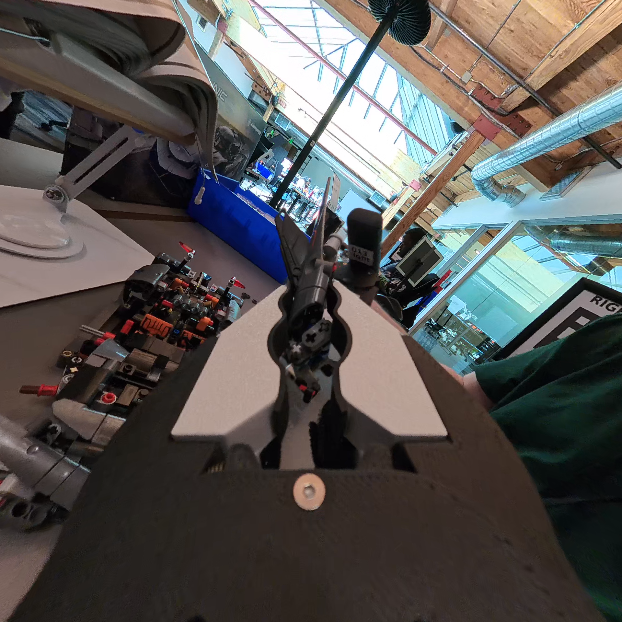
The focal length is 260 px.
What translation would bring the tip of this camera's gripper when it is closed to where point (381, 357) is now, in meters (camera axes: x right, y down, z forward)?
(0.023, 0.031, -0.067)

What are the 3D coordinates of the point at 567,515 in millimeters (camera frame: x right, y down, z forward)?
(257, 205, 261)

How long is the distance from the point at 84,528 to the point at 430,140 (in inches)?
249.40

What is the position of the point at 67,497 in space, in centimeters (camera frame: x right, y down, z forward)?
(-11.5, 8.8, 12.3)

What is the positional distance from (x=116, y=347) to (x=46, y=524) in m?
0.091

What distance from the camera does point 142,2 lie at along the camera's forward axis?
12.2 cm

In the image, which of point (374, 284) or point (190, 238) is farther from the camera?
point (190, 238)

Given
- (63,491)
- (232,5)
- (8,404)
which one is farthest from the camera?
(232,5)

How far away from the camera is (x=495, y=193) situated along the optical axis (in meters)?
4.183

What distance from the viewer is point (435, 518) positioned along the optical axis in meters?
0.046

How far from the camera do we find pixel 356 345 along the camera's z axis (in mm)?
89

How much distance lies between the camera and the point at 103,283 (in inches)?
10.59

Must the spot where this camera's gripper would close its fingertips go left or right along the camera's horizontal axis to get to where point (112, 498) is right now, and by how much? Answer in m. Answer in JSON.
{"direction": "left", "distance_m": 0.039}

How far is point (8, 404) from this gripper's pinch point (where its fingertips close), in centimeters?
19.2

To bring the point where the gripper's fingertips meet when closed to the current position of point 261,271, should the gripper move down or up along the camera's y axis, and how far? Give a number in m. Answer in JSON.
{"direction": "up", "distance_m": 0.075}

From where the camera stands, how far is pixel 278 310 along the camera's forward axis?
108 millimetres

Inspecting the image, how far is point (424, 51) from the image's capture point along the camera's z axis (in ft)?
11.202

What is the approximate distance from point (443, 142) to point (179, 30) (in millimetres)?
5836

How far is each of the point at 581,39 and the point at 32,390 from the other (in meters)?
3.877

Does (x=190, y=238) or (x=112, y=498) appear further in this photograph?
(x=190, y=238)

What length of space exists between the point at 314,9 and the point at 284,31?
0.770 m

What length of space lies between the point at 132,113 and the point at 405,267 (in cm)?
195.8

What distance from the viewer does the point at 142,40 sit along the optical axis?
16.3cm

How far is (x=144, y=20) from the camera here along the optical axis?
0.528 feet

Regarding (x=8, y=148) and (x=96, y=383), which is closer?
(x=96, y=383)

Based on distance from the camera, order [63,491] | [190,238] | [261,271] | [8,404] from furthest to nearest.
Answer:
[261,271]
[190,238]
[8,404]
[63,491]

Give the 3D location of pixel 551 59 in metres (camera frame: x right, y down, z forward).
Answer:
(2.269, -2.376, 2.461)
